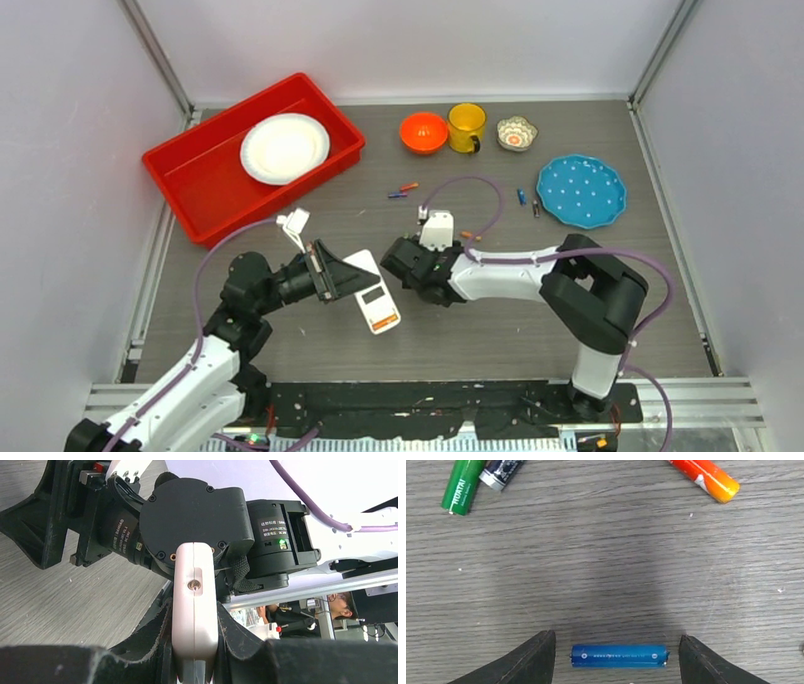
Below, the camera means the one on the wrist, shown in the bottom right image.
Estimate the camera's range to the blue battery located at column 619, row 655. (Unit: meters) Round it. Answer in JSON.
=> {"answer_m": 0.14}
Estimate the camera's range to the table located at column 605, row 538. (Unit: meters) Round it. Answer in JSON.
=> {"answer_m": 0.14}
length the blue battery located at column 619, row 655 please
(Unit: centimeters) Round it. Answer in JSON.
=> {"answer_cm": 4}
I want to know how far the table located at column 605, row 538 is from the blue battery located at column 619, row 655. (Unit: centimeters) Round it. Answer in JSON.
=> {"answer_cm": 5}
